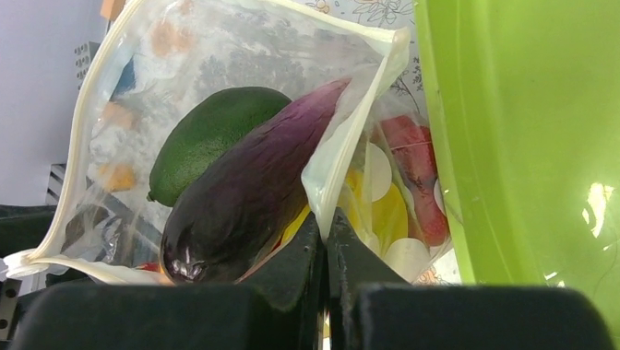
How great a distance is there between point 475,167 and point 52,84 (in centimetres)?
62.1

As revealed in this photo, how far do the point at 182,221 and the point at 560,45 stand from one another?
262 millimetres

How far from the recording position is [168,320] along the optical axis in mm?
33

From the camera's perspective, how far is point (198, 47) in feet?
0.654

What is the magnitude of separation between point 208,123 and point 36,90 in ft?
1.744

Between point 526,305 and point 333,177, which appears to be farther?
point 333,177

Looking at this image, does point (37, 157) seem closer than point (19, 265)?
No

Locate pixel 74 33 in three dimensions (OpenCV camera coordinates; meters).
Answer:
(-0.351, -0.211, 0.603)

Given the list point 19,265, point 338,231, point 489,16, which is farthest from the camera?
point 489,16

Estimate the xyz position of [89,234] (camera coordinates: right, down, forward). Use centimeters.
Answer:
(-11.0, 3.0, 20.5)

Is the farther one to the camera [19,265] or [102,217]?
[102,217]

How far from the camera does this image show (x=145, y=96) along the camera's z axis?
0.205 metres

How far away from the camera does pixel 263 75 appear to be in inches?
8.79

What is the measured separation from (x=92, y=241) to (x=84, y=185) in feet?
0.101

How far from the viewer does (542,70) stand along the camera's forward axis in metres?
0.263

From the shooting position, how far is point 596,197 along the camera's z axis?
0.820ft

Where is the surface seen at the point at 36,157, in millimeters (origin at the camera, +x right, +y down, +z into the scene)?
(-423, -28, 633)

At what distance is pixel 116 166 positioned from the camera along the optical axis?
8.17 inches

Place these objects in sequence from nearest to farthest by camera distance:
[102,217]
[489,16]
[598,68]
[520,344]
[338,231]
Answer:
[520,344] < [338,231] < [102,217] < [598,68] < [489,16]

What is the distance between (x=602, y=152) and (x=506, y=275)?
10.1 cm

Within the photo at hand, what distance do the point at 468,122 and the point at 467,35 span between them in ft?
0.222

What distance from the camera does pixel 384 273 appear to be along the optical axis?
8.5 cm

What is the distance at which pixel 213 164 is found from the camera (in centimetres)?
16.7
